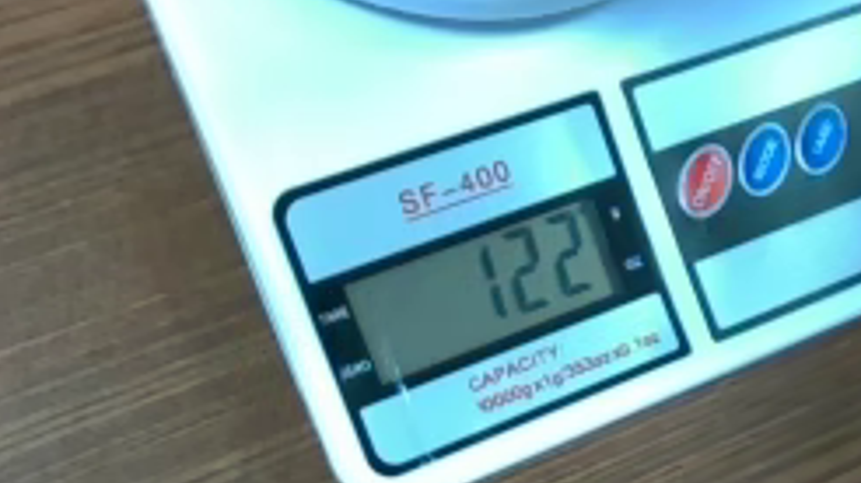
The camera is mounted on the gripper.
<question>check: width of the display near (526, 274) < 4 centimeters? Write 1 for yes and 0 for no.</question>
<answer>1</answer>
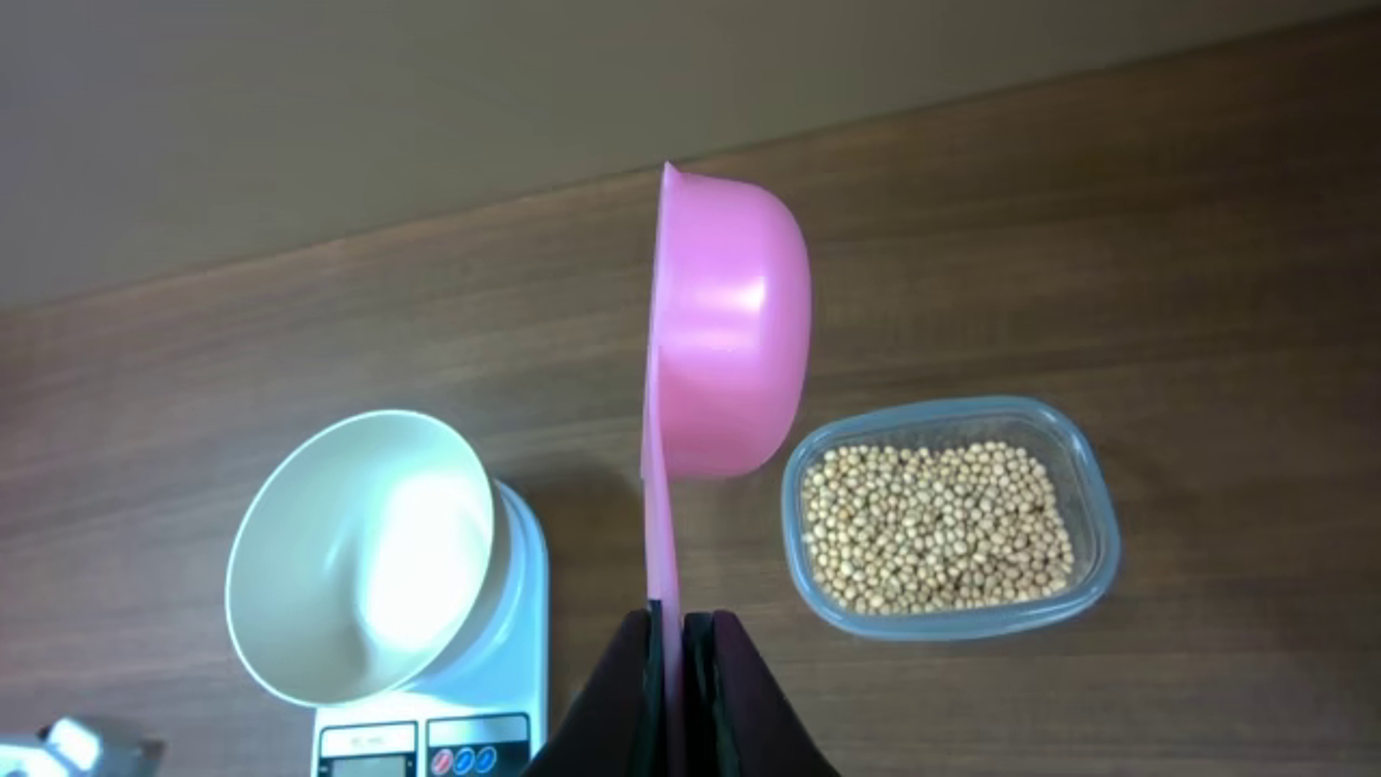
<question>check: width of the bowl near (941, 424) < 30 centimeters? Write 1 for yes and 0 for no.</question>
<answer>1</answer>
